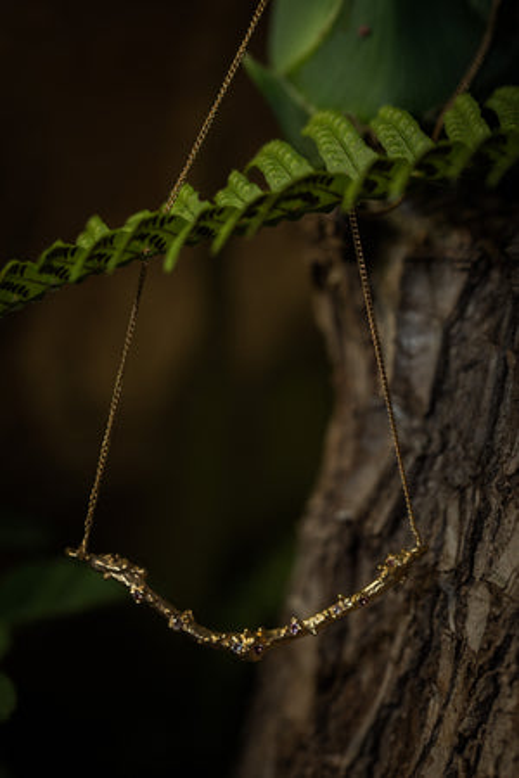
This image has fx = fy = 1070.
Along the camera's viewing axis, the twig-shaped pendant is 179 mm out.
As the crow flies, the twig-shaped pendant seen at (262, 635) to the spot at (511, 562) is 43 mm.
From where the picture was taken, the spot at (506, 450) is about 168 mm away.
When the spot at (315, 7) and the spot at (511, 562) are compared by camera distance, the farther is the spot at (315, 7).
